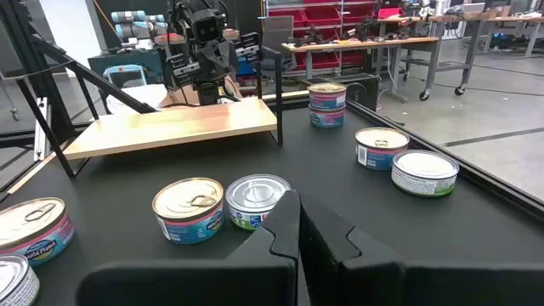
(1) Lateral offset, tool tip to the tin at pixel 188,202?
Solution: left: 11.3 cm
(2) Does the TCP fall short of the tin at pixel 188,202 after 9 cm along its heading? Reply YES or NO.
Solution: YES
